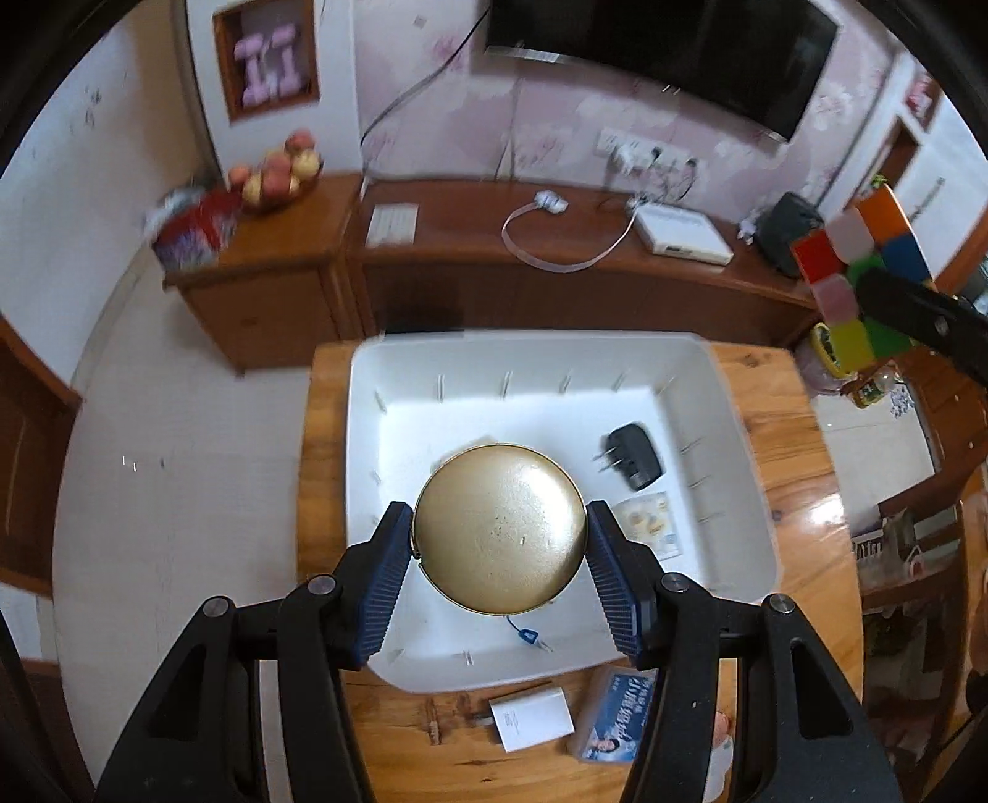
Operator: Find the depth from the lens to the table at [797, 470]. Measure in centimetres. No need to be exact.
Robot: Roughly 36 centimetres.
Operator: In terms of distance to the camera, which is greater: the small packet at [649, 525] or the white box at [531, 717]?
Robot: The small packet.
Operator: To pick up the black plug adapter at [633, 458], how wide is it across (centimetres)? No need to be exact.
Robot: Roughly 5 centimetres.
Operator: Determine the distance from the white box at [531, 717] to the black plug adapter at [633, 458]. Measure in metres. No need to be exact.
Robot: Roughly 0.23 metres.
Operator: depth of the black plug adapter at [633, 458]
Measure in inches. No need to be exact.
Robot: Roughly 12 inches.
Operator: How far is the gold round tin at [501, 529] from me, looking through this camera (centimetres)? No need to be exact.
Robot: Roughly 10 centimetres.
